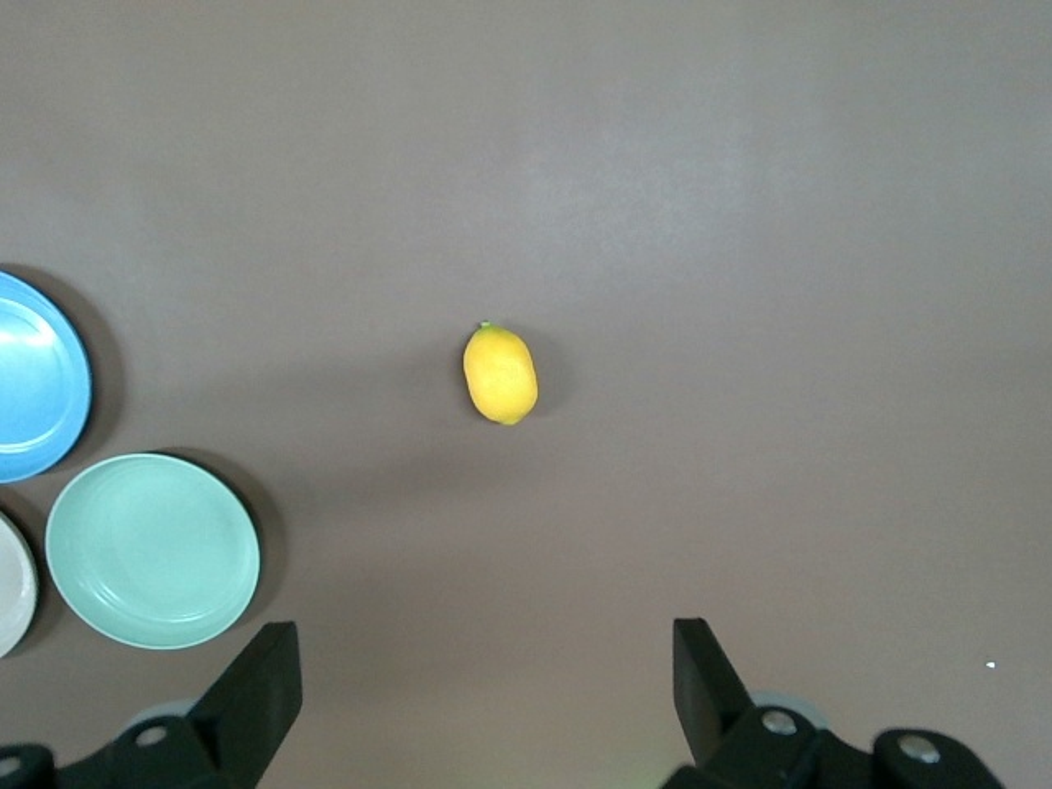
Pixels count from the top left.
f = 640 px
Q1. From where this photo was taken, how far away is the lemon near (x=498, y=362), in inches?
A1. Around 21 in.

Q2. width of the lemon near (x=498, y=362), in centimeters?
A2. Around 6 cm.

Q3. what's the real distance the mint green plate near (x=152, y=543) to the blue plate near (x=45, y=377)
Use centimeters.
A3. Around 18 cm.

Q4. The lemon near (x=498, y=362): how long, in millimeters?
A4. Around 91 mm.

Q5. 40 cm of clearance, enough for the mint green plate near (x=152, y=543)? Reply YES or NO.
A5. YES.

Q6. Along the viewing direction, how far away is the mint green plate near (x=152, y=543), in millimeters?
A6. Around 612 mm.

